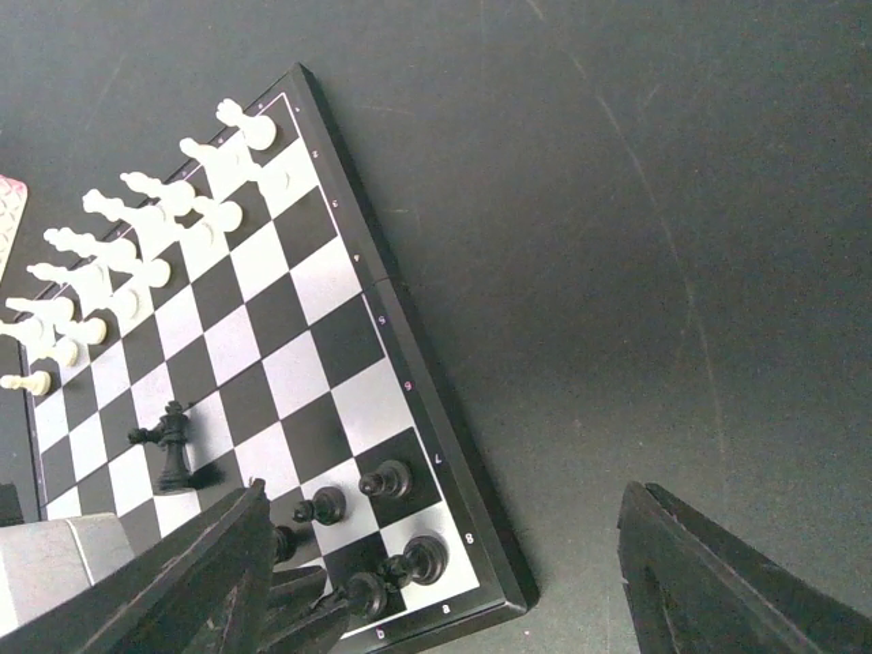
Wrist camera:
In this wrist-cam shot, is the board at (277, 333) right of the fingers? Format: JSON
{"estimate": false}
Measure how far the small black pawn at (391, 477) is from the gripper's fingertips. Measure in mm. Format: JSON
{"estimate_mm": 116}
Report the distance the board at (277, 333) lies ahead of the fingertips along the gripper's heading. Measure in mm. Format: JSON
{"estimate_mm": 157}
